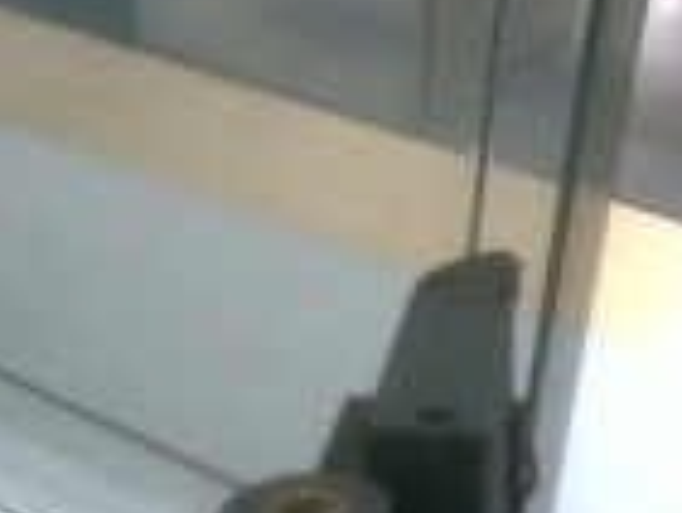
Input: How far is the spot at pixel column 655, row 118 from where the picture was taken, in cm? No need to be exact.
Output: Somewhere near 181 centimetres.
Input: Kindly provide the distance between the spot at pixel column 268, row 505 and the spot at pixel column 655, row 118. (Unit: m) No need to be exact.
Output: The distance is about 1.85 metres.
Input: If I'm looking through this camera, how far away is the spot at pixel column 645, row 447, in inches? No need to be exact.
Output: I'd estimate 9 inches.
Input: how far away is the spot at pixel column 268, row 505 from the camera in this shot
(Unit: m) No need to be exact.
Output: 0.07 metres, roughly.
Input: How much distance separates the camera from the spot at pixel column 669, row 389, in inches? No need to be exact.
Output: I'd say 9 inches.
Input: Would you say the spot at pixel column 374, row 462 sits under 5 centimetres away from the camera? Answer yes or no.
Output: No.
